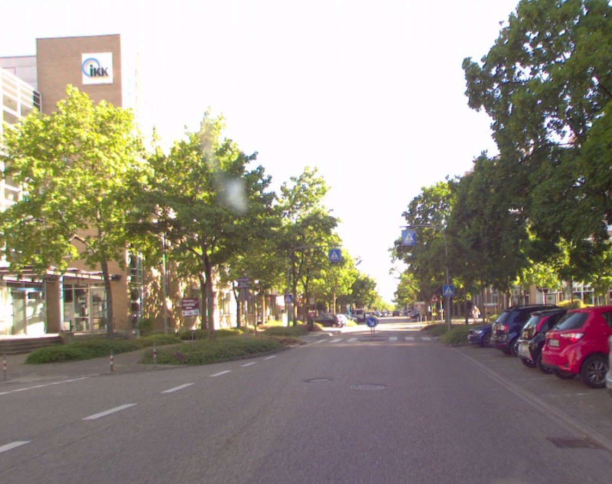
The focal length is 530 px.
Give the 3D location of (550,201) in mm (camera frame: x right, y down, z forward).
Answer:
(7160, -1168, 14754)

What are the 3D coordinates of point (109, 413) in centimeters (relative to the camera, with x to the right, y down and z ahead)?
(-328, 292, 929)

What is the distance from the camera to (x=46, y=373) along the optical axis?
18.8 meters

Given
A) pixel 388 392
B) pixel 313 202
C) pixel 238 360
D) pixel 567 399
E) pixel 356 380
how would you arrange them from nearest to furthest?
pixel 567 399, pixel 388 392, pixel 356 380, pixel 238 360, pixel 313 202

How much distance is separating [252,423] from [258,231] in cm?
1595

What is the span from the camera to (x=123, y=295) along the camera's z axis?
35707 millimetres

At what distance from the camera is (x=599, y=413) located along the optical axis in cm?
668

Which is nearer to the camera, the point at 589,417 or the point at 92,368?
the point at 589,417

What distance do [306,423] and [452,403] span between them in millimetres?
2593

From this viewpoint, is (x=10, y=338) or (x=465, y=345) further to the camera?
(x=10, y=338)

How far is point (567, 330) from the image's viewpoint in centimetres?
922

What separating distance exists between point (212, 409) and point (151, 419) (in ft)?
3.16

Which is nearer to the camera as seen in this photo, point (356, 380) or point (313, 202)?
point (356, 380)

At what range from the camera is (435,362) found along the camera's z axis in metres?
15.0

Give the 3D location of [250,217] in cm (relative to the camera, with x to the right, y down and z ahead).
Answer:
(-191, -85, 2069)

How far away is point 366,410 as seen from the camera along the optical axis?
7.90 m

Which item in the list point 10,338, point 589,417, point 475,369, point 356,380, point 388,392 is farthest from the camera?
point 10,338

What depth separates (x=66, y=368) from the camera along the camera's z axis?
19.8 metres

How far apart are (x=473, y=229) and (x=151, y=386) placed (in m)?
11.2

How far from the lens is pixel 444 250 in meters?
29.3

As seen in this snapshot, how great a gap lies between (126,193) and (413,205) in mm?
29140

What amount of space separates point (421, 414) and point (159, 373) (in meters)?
11.6

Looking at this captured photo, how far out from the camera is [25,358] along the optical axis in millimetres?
23527
